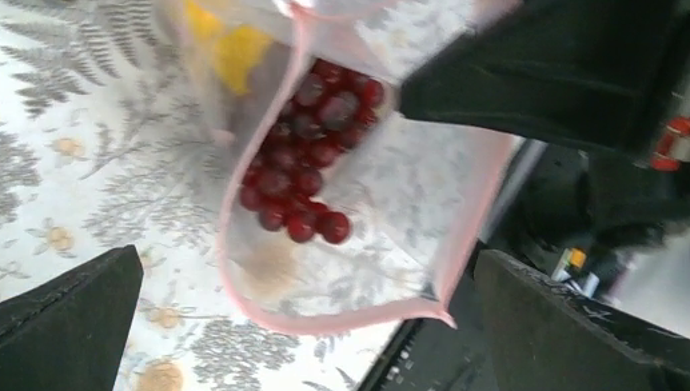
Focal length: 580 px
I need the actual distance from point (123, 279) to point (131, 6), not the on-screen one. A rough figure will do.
13 inches
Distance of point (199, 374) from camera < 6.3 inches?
no
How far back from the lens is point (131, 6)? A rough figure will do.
16 inches
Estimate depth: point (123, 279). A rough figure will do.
5 inches
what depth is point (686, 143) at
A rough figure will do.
7 inches
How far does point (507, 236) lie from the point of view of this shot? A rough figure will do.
20 inches
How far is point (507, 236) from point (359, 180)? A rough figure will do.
6 inches
